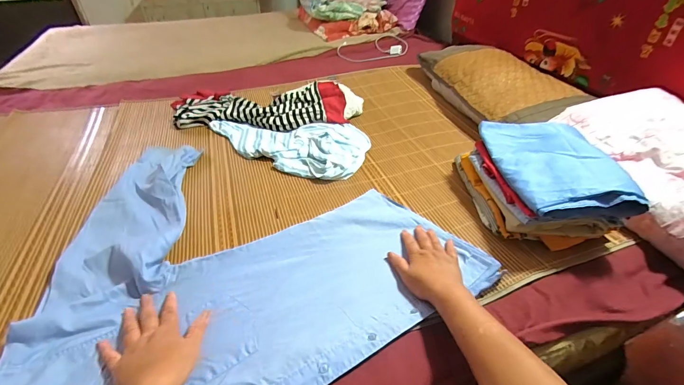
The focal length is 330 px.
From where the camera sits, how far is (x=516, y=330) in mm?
481

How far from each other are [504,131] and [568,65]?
1.751 ft

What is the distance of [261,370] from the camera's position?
418 mm

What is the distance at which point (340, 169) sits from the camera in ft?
2.49

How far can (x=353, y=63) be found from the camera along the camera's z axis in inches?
51.69

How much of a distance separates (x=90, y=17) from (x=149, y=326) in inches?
100.44

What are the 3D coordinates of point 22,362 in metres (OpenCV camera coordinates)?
(-0.402, 0.213, 0.410)

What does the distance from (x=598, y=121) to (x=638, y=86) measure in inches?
11.24

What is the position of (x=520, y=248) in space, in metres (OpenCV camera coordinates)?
(0.320, 0.100, 0.585)

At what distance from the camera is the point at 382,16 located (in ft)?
5.31

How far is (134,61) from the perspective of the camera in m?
1.26

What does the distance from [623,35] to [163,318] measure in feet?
4.02

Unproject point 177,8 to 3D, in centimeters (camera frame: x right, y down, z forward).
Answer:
(-112.6, -126.2, 223.3)

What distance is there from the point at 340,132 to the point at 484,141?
0.36m

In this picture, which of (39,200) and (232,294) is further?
(39,200)

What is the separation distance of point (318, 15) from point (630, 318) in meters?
1.58

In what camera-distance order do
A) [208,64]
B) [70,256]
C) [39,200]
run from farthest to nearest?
[208,64] > [39,200] > [70,256]

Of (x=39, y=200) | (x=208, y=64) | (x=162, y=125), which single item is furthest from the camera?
(x=208, y=64)

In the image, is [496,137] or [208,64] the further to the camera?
[208,64]

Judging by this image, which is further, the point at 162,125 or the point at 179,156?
the point at 162,125

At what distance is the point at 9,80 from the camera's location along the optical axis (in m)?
1.12

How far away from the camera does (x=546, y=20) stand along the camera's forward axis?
1028 mm

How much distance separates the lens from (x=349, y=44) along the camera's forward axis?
148.9cm
